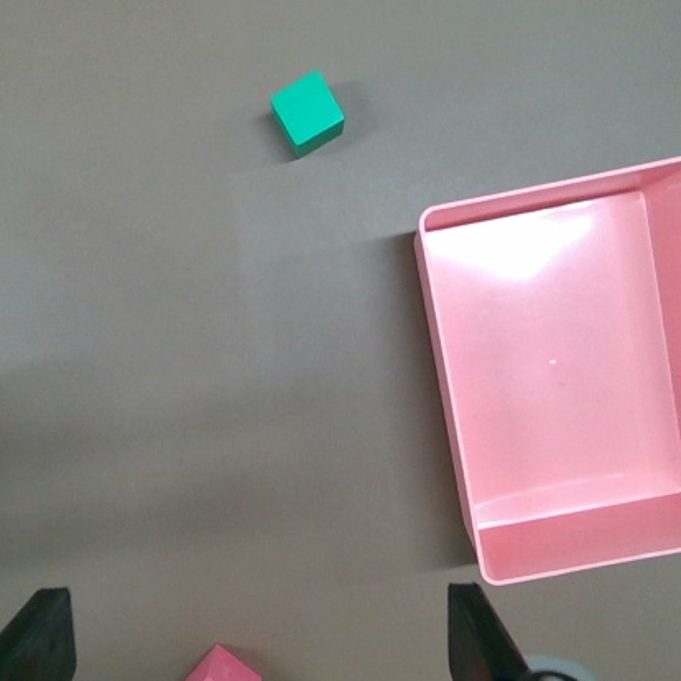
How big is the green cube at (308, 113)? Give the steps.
True size ≈ 5.5 cm
Opposite edges: (293, 84), (323, 142)
Size in the image = √((323 − 293)² + (142 − 84)²) = 65 px
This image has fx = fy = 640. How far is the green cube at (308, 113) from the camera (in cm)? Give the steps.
Depth = focal length × true size / size in the image = 640 × 5.5 / 65 = 54.2 cm
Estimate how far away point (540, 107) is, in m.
0.587
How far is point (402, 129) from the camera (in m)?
0.593
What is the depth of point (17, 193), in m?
0.608
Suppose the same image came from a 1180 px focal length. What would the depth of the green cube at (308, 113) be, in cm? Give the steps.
Depth = focal length × true size / size in the image = 1180 × 5.5 / 65 = 99.8 cm
